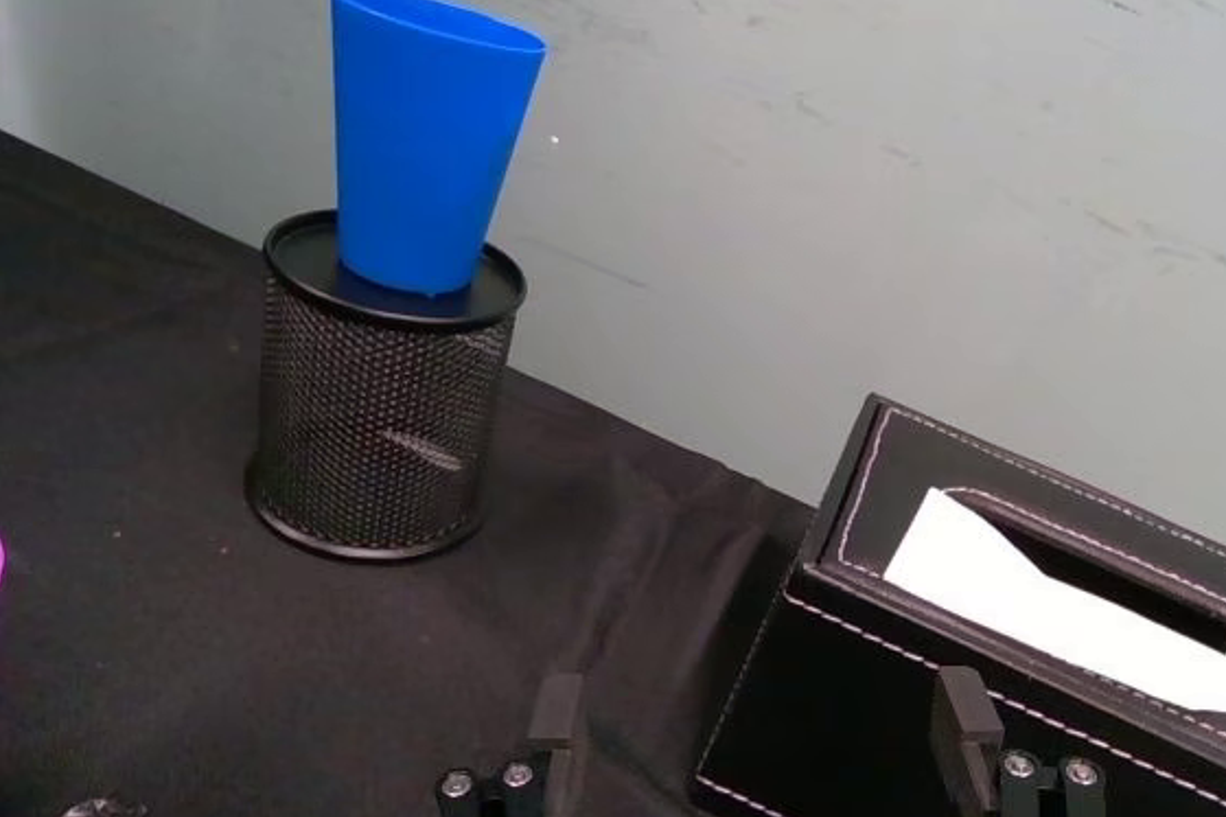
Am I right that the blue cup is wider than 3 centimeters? yes
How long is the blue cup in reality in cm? around 9.3 centimeters
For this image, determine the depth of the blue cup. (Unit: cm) around 23.6 centimeters
